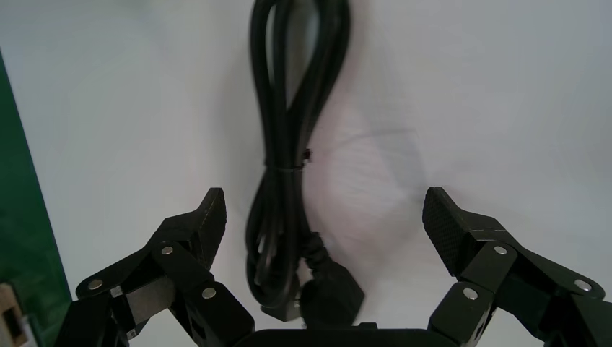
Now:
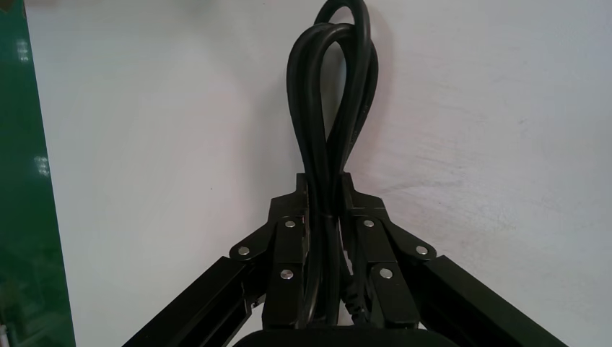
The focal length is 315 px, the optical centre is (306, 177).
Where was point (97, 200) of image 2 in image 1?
[88, 180]
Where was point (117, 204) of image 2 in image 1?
[107, 182]
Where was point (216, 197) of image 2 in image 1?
[197, 168]
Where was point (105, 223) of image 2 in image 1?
[97, 202]
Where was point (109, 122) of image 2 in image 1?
[90, 102]
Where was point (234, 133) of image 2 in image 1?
[208, 103]
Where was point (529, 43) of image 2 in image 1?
out of view
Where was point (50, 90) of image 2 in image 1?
[31, 74]
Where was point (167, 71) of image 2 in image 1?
[139, 45]
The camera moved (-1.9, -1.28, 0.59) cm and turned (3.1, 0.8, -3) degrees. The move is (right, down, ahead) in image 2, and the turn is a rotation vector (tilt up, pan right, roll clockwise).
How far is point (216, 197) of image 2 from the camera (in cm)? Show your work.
Same point in image 1: (197, 168)
Lens distortion: small
With the camera's turn undone = (197, 168) rotated by (-3.1, -0.8, 3) degrees = (192, 179)
Shift in x = 192 - 216 = -24 px
Pixels from centre = 192 - 306 = -114 px
Depth = (focal length * move right - pixels from centre * move ahead) / shift = (315 * (-1.9) - (-114) * 0.59) / (-24) = (-598.5 - (-67.26)) / (-24) = -531.24 / (-24) = 22.1 cm
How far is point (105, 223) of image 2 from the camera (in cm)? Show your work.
Same point in image 1: (97, 202)
Lens distortion: small
With the camera's turn undone = (97, 202) rotated by (-3.1, -0.8, 3) degrees = (88, 208)
Shift in x = 88 - 105 = -17 px
Pixels from centre = 88 - 306 = -218 px
Depth = (focal length * move right - pixels from centre * move ahead) / shift = (315 * (-1.9) - (-218) * 0.59) / (-17) = (-598.5 - (-128.62)) / (-17) = -469.88 / (-17) = 27.6 cm
